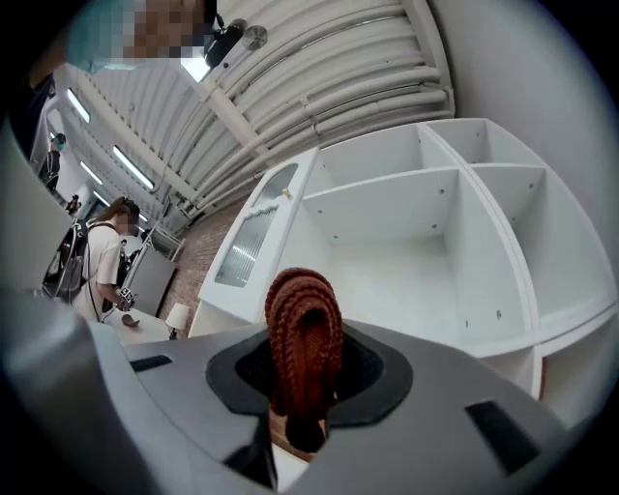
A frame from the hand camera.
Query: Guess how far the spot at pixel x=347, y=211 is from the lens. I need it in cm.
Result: 39.4
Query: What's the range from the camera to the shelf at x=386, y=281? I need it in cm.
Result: 39.6
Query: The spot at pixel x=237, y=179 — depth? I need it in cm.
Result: 155.3
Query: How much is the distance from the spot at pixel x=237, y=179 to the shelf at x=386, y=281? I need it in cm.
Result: 183.7
